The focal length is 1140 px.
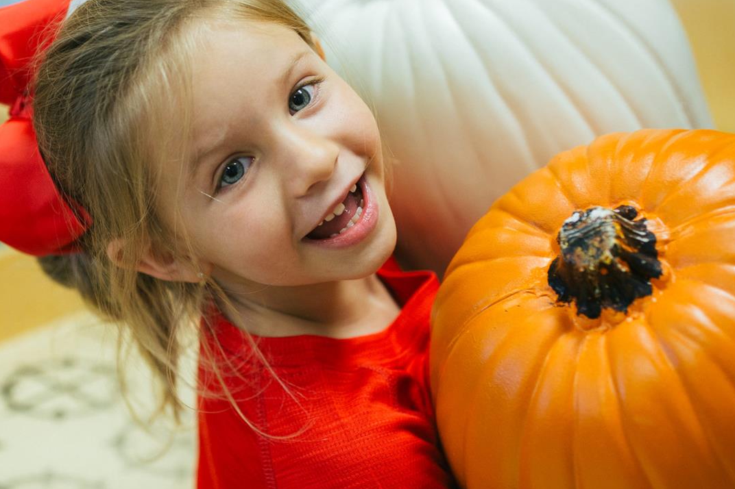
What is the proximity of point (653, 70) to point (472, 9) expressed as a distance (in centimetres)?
16

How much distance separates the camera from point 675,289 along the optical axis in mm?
713

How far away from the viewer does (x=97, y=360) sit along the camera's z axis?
1476 mm

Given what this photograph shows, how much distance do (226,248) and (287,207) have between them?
0.06m

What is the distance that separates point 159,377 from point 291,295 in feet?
0.58

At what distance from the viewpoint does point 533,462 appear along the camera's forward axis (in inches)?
28.4

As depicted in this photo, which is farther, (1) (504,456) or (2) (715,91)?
(2) (715,91)

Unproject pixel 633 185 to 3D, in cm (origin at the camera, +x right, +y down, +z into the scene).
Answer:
(18, -4, 77)

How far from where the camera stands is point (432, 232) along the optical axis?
991 mm

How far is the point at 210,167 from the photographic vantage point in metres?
0.80

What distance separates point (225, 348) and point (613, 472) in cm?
34

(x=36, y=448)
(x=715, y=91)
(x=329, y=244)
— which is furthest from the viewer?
(x=715, y=91)

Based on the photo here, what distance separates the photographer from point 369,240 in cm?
84

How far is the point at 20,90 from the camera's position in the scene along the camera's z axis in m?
0.92

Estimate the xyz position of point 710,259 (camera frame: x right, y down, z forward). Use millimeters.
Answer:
(210, 9, 715)

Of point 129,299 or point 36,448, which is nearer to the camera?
point 129,299

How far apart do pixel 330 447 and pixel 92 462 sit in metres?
0.52

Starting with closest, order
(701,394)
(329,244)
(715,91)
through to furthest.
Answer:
(701,394)
(329,244)
(715,91)

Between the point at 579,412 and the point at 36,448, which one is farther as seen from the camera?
the point at 36,448

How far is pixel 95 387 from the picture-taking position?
4.61 feet

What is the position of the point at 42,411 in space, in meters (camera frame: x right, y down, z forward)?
(-0.39, 0.20, 1.34)

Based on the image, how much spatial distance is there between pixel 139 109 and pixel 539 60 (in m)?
0.33

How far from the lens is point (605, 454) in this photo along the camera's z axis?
70cm
